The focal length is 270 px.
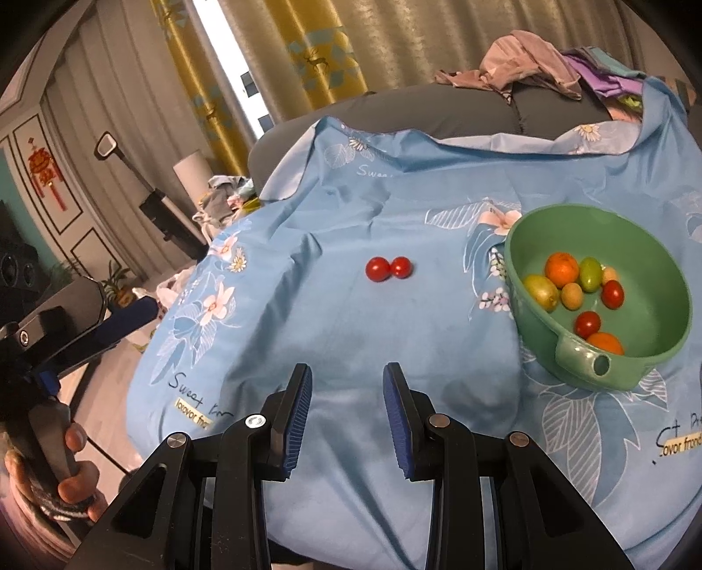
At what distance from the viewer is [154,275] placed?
6.158ft

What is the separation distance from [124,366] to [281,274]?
163.2 cm

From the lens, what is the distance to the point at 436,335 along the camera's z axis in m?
0.258

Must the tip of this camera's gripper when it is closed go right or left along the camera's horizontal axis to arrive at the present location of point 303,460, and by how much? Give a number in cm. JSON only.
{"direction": "left", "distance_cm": 4.0}

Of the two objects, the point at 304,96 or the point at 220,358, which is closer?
the point at 220,358

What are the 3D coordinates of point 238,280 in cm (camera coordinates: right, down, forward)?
(-19.7, -3.6, 45.3)

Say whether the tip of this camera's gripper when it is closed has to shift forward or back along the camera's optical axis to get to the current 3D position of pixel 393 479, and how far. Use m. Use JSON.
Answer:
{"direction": "forward", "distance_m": 0.043}

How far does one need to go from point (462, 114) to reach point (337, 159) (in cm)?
32.8

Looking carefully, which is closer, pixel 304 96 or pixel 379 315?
pixel 379 315

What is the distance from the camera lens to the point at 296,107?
2.957 ft

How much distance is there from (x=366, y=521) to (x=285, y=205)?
59.7 centimetres

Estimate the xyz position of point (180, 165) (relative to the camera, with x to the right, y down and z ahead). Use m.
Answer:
(-0.770, -0.618, 0.944)

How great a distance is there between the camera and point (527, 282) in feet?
0.750

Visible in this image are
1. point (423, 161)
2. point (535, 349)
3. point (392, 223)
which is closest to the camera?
point (535, 349)

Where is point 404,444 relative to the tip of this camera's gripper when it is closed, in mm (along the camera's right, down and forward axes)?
(15, 7, -57)

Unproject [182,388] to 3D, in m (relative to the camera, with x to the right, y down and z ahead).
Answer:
(-0.234, 0.122, 0.313)

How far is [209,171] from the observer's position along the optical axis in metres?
1.051

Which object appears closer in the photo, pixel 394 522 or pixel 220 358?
pixel 394 522

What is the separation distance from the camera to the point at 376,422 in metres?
0.202

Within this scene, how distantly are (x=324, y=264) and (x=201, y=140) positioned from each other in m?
1.221

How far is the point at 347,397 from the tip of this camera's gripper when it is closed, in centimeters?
9.9

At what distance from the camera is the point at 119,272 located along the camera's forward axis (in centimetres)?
171.5

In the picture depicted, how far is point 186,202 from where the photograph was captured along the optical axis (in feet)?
4.234

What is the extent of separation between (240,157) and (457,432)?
138.9 centimetres

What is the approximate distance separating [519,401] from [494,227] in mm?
224

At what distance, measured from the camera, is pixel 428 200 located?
43.9 centimetres

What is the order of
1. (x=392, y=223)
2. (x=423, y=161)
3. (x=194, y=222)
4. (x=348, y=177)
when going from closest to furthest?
1. (x=392, y=223)
2. (x=423, y=161)
3. (x=348, y=177)
4. (x=194, y=222)
